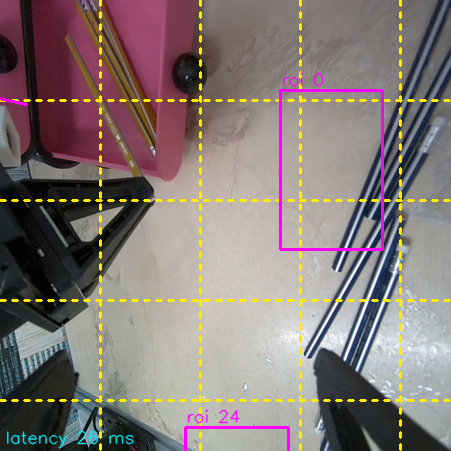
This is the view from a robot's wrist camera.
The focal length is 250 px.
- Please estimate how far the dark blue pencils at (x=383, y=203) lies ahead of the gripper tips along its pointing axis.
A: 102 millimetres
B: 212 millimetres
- A
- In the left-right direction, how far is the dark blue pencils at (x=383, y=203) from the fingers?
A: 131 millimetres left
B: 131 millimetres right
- B
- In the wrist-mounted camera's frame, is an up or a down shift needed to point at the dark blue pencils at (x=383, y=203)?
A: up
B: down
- A
